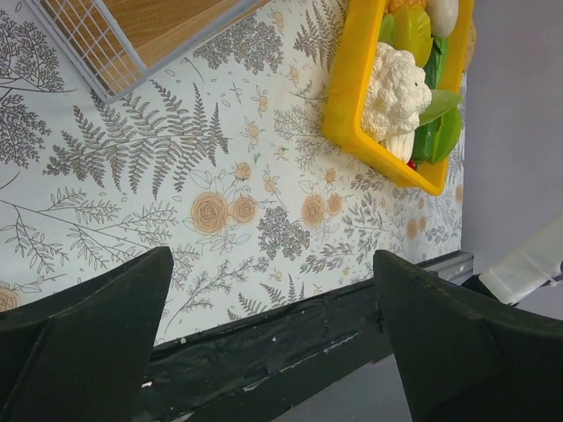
The picture puts the point at (142,331) at a depth of 11.7 centimetres.
For the point at (74,52) versus the point at (548,99), closer to the camera is the point at (74,52).
Out of the point at (193,166) and the point at (98,120), the one further from the camera is the point at (193,166).
The depth of the point at (212,83) is 32.4 centimetres.
distance from the point at (193,166) to the point at (417,309) is roughly 25.3 centimetres
The point at (98,120) and the point at (74,52) are 4.8 centimetres apart.
The point at (212,83) lies at a distance from the point at (548,99) of about 69.2 centimetres.
